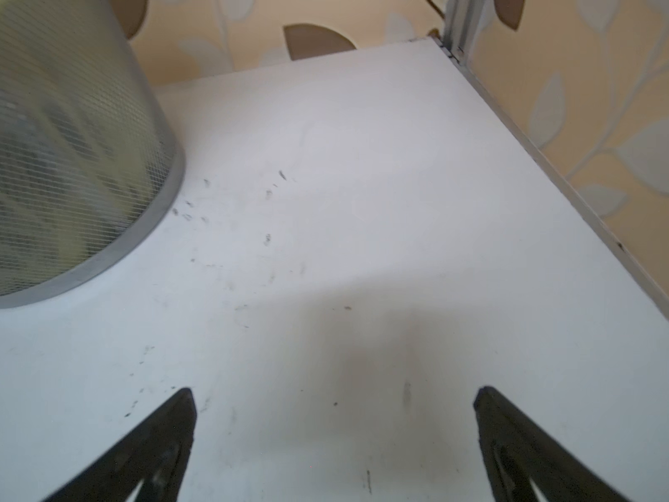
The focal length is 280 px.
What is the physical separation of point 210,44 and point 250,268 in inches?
12.50

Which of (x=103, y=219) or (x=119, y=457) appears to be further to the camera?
(x=103, y=219)

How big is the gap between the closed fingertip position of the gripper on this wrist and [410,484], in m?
0.09

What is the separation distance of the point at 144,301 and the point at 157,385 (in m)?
0.06

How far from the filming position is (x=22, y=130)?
151 mm

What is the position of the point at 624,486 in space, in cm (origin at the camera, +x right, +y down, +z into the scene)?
(14.1, 10.7, 14.0)

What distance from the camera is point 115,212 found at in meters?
0.21

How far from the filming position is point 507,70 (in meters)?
0.31

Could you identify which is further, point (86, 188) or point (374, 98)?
point (374, 98)

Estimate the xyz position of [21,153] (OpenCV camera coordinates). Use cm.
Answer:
(-17.5, -5.1, 15.5)

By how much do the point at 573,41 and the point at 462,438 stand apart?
1.005ft

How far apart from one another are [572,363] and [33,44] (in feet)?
1.13

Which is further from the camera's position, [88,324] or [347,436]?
[88,324]

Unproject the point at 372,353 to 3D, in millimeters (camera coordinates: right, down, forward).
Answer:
(24, 59, 177)

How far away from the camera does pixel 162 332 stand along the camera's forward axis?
19.1 cm

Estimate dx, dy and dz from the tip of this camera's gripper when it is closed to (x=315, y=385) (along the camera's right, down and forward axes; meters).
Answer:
(-0.011, 0.026, 0.073)

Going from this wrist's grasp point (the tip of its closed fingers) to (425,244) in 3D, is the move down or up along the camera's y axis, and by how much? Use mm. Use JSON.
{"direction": "up", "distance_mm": 54}

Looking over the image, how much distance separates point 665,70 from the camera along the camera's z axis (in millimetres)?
186

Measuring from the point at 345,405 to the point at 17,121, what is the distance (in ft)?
0.76

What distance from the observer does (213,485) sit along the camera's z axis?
0.15 metres

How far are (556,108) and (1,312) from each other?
0.49m

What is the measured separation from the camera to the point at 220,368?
17.7 centimetres

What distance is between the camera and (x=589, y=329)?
0.18 meters

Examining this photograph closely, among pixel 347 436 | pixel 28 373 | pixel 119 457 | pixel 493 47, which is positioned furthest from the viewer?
pixel 493 47

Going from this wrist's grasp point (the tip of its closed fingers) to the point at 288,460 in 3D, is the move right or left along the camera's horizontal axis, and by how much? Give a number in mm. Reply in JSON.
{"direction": "left", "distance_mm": 24}

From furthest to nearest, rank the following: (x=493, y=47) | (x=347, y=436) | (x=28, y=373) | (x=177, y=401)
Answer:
(x=493, y=47), (x=28, y=373), (x=347, y=436), (x=177, y=401)

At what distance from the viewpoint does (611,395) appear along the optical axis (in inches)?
6.29
